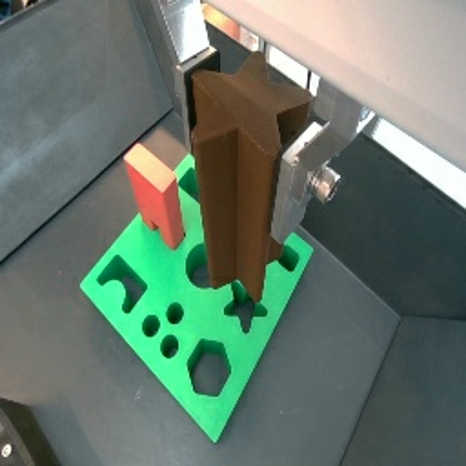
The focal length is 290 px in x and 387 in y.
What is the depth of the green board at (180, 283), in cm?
36.5
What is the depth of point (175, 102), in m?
0.561
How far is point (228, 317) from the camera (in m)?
0.361
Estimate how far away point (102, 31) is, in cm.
50.0
